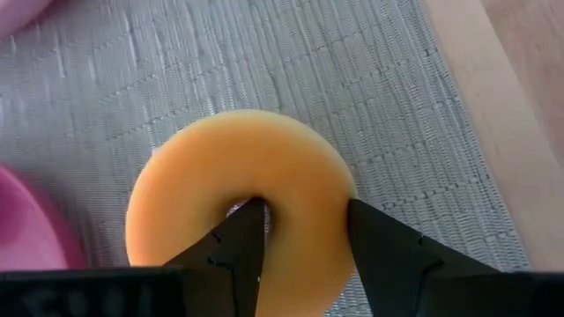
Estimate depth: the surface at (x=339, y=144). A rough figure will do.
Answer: Roughly 5 inches
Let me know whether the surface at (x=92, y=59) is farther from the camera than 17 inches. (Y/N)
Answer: N
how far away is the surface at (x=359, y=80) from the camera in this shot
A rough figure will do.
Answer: Roughly 5 inches
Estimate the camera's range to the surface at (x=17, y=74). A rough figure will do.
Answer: Roughly 7 inches
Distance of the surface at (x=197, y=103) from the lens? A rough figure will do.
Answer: Roughly 6 inches
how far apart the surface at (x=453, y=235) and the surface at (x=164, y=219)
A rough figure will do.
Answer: Roughly 5 inches
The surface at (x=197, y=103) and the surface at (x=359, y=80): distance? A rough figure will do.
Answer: Roughly 3 inches
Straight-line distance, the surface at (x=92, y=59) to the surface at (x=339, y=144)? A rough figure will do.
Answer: Roughly 6 inches
